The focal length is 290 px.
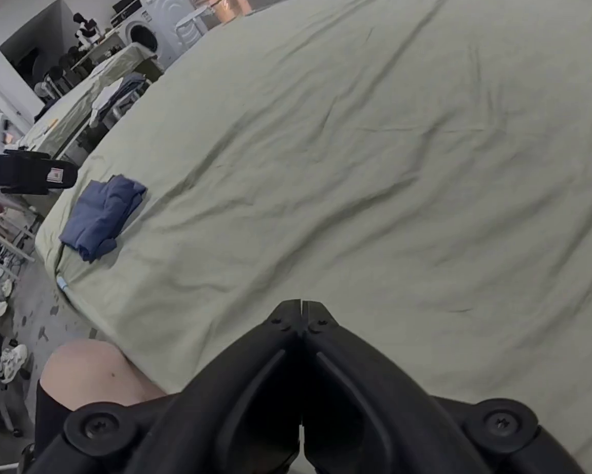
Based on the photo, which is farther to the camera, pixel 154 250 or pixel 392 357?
pixel 154 250

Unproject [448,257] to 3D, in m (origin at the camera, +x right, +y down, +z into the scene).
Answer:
(0.139, 0.023, 0.246)

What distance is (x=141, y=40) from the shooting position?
6.968ft

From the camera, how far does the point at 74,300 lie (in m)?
0.435

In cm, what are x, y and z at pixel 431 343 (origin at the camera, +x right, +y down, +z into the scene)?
(11.0, 9.2, 21.9)

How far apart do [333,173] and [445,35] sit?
0.372 m

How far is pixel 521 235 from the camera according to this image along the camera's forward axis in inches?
8.71

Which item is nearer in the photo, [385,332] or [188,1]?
[385,332]

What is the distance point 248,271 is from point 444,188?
0.230m

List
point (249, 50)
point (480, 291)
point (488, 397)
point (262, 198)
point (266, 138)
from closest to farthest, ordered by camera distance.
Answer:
point (488, 397) → point (480, 291) → point (262, 198) → point (266, 138) → point (249, 50)

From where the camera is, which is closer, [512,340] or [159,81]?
[512,340]

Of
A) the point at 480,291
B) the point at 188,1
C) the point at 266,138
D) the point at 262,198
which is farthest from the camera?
the point at 188,1

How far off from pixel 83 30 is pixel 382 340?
21.555ft

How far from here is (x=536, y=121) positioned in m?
0.258

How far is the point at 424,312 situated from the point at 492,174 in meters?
0.162

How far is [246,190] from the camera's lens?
0.393 meters

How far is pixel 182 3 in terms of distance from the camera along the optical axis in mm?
2067

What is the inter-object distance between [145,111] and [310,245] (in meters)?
0.786

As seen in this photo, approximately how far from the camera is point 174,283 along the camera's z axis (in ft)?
1.178

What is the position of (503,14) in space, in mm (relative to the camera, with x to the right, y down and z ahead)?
(433, -428, 371)

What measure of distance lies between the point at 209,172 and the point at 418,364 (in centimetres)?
39.4

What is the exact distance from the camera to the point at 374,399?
6.9 cm

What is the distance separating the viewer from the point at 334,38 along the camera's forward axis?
541 mm
